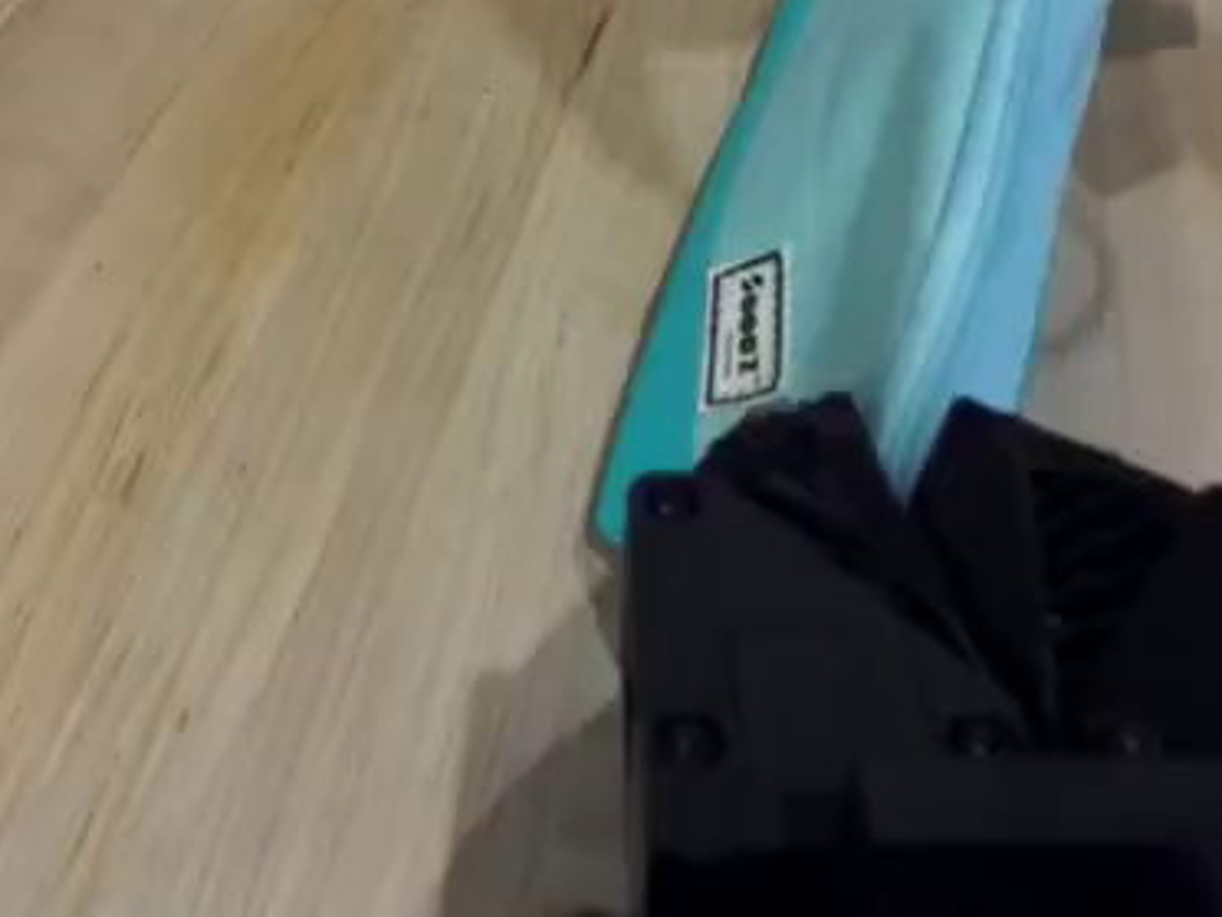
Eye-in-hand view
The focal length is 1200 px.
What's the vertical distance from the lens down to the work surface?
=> It's 229 millimetres up.
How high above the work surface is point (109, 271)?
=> It's 0 millimetres up.
